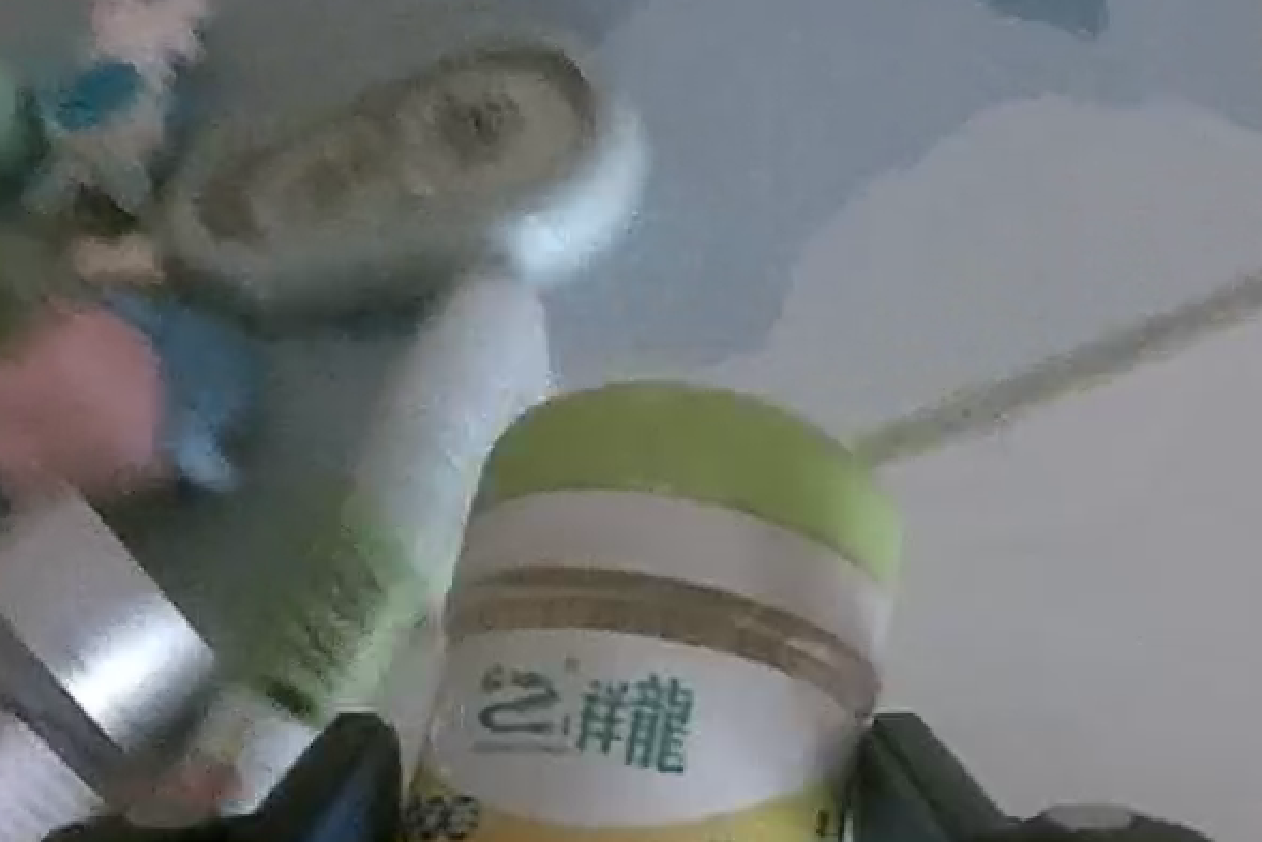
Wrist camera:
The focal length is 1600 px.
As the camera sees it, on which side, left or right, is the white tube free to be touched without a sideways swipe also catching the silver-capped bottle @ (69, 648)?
Right.
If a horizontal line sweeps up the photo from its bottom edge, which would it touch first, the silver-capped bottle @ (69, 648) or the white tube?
The silver-capped bottle.
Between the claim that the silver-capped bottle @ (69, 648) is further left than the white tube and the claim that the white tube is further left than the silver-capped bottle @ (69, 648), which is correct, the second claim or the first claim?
The first claim.
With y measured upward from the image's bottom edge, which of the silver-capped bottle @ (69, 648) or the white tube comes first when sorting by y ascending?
The silver-capped bottle.
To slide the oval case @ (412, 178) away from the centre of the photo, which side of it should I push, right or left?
Right.
